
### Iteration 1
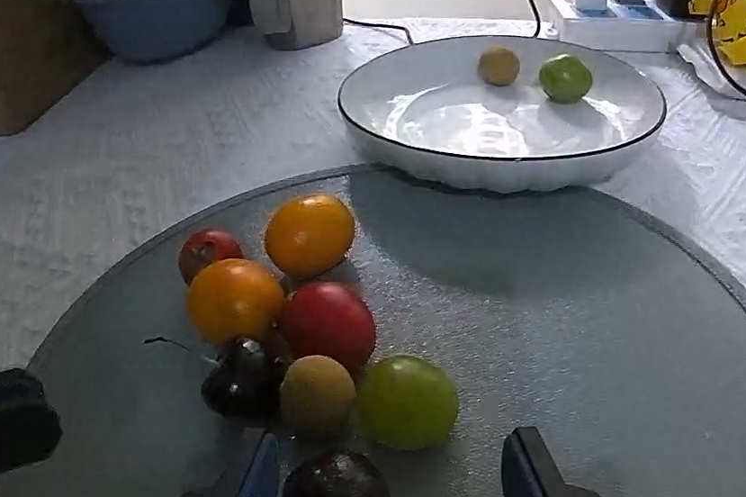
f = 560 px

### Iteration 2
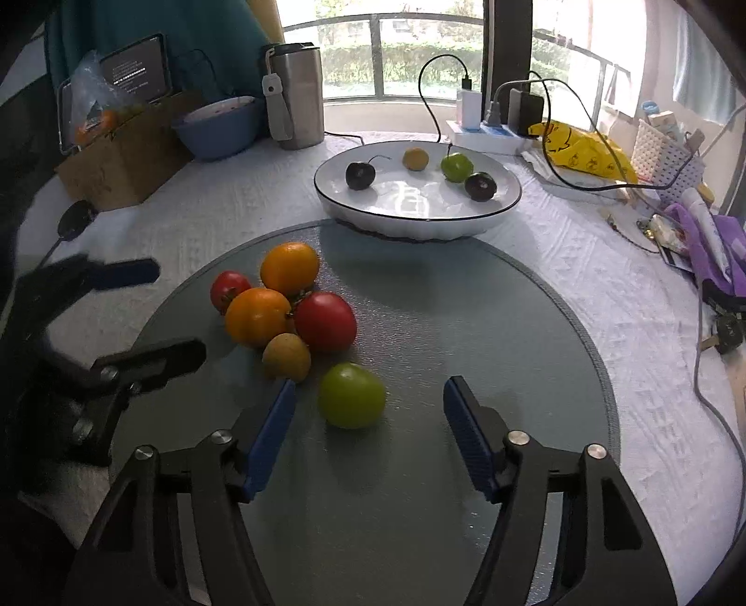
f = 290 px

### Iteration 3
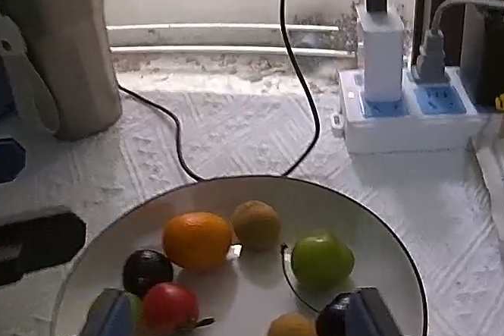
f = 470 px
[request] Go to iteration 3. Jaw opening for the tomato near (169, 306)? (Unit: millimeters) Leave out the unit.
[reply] 27
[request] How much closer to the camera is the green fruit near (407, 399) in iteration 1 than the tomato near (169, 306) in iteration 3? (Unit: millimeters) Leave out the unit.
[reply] 54
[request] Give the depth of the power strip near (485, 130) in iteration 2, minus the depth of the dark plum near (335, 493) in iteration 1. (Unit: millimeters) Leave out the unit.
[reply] 177
